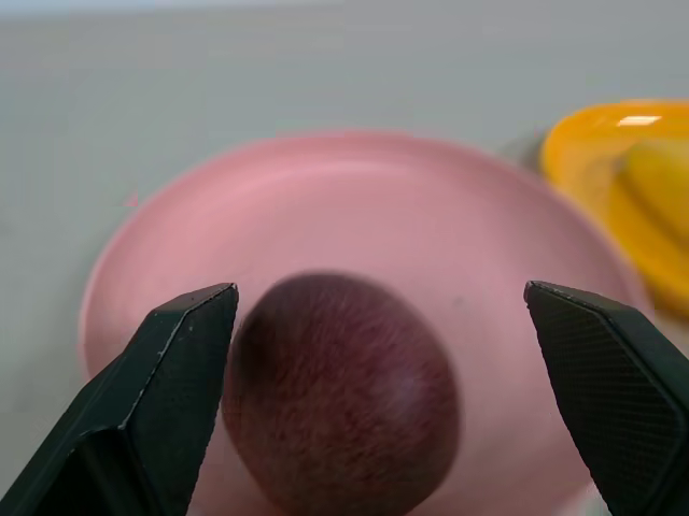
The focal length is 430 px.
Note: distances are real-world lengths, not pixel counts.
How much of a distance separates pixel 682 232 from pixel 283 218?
0.19 m

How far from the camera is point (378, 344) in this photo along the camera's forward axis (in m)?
0.10

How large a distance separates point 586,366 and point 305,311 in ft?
0.20

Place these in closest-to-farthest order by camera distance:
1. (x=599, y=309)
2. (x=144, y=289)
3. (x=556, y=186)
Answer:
(x=599, y=309)
(x=144, y=289)
(x=556, y=186)

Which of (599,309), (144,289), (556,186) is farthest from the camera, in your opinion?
(556,186)

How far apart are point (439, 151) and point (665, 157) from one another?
139 mm

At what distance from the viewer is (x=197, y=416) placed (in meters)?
0.08

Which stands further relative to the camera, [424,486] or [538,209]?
[538,209]

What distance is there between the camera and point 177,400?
0.07 m

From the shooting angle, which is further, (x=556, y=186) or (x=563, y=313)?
(x=556, y=186)

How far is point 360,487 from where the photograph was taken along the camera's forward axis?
85 millimetres

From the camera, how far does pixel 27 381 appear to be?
14.0 cm

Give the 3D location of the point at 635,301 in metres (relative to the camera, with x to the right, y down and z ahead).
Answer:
(0.115, 0.016, 0.165)

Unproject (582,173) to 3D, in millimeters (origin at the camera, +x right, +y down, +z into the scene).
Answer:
(137, -50, 242)

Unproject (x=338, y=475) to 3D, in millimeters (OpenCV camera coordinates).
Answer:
(-1, 44, 86)

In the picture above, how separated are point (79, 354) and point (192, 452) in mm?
89

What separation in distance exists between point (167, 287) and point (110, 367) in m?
0.12

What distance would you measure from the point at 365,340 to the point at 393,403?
15 millimetres

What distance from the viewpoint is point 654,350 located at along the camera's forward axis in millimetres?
66

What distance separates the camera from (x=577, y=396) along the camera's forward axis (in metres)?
0.08

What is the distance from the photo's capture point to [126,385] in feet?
0.20

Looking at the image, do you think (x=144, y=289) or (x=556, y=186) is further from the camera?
(x=556, y=186)

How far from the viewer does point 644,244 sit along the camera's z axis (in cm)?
19.3
